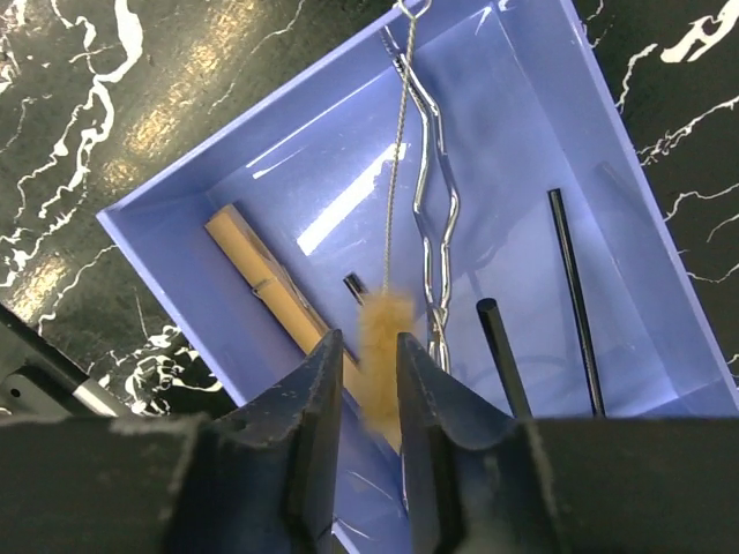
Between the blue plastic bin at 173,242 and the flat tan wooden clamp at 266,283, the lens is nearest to the blue plastic bin.
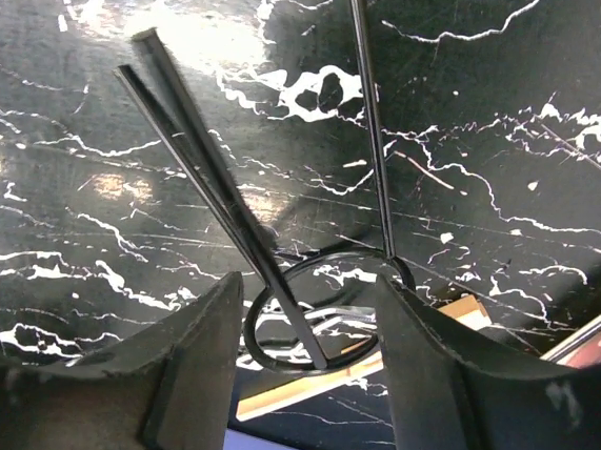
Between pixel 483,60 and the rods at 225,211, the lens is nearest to pixel 483,60.
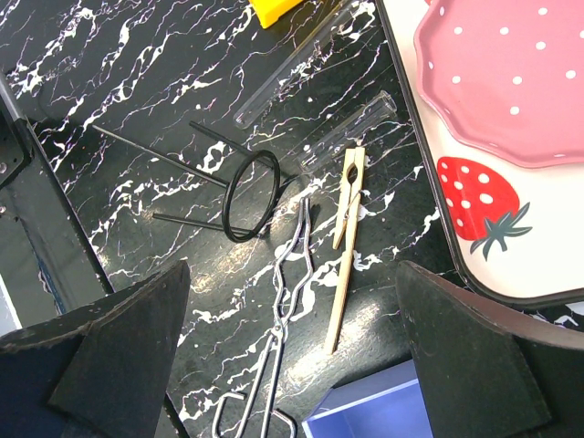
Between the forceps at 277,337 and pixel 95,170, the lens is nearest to the forceps at 277,337.
